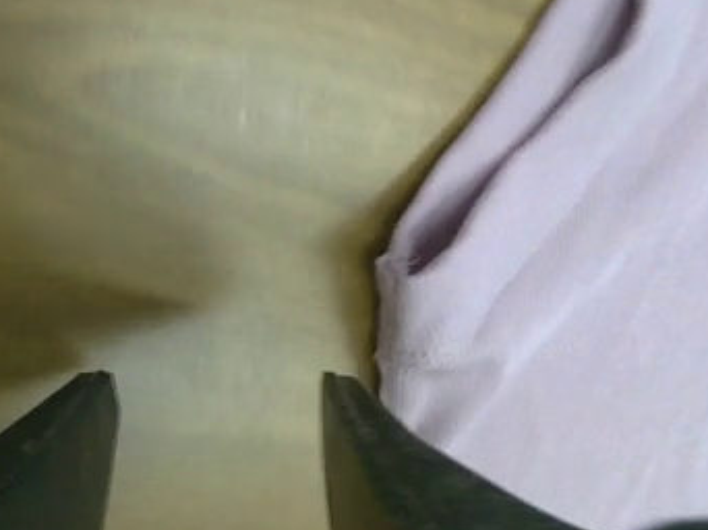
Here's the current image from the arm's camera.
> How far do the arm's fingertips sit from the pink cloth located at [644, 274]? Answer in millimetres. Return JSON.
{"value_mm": 133}
